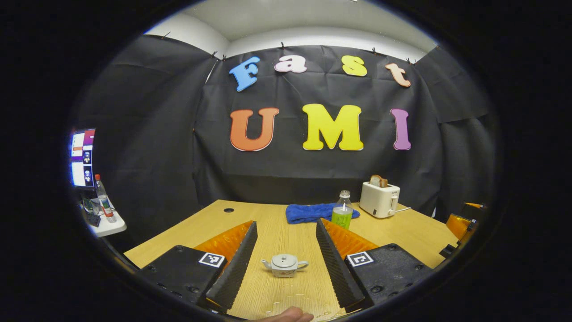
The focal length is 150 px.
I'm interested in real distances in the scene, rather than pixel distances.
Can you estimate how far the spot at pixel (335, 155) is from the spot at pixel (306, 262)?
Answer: 24.0 inches
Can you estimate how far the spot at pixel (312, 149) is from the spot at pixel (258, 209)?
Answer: 18.0 inches
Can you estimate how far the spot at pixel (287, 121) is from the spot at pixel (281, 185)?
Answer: 15.8 inches
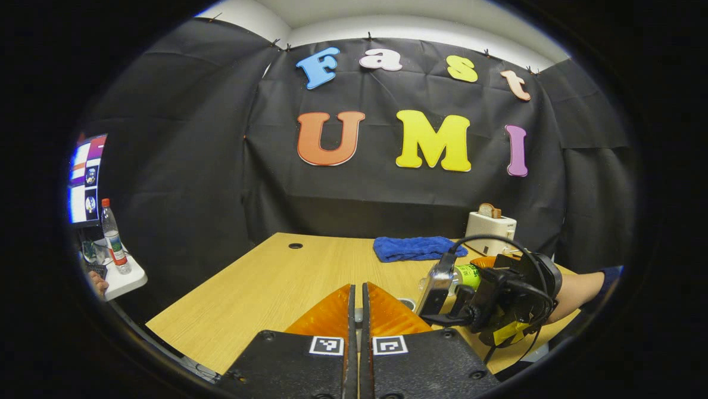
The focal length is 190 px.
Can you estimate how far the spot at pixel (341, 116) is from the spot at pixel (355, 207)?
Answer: 18.6 inches
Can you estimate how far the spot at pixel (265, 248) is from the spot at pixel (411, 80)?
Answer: 42.1 inches
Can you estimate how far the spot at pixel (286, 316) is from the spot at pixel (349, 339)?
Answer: 11.4 inches
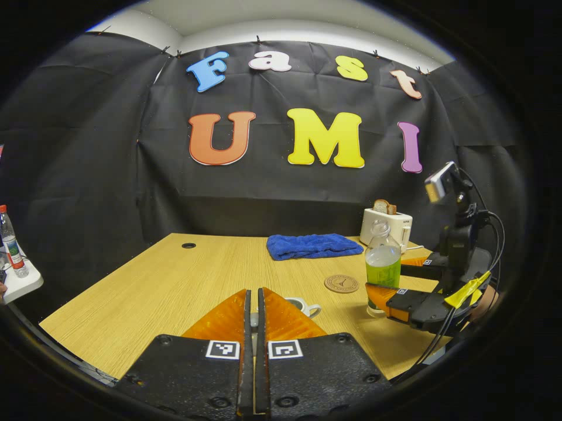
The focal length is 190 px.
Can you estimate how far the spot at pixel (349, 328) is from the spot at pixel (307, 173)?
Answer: 25.2 inches
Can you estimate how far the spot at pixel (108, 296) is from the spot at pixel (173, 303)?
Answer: 6.4 inches
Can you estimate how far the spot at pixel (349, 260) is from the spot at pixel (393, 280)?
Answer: 13.5 inches
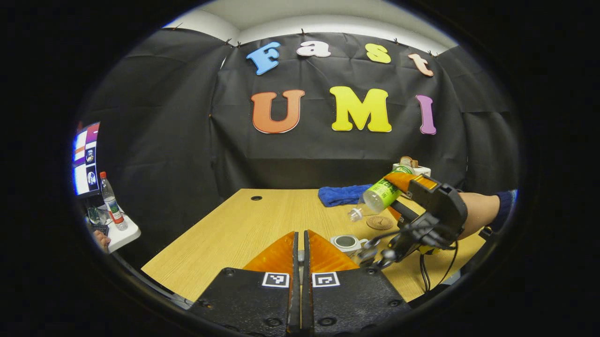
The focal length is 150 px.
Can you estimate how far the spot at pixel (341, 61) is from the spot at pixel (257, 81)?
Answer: 22.1 inches
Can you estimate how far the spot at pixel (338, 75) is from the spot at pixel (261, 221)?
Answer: 36.7 inches
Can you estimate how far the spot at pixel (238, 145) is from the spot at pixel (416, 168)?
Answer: 36.2 inches
